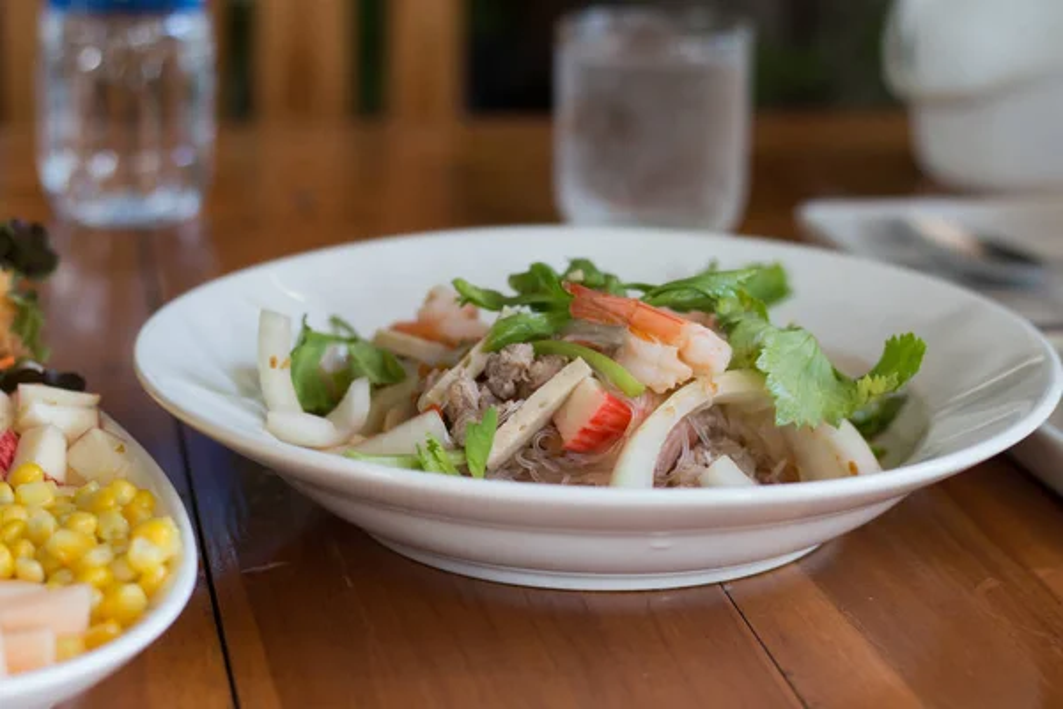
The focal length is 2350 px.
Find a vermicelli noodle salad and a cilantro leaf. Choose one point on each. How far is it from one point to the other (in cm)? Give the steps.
Vermicelli noodle salad: at (589, 381), depth ≈ 62.4 cm
Cilantro leaf: at (815, 371), depth ≈ 63.5 cm
Offset in the image plane ≈ 6.2 cm
Depth offset = 63.5 − 62.4 = 1.1 cm
Straight-line distance = √(offset in the image plane² + depth offset²) = √(6.2² + 1.1²) = 6.3 cm
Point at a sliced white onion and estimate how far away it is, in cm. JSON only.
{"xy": [675, 413], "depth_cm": 62.2}
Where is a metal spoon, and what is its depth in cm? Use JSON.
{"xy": [971, 252], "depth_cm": 92.2}
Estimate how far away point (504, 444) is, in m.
0.617
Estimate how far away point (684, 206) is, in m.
1.002
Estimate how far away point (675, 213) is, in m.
1.000
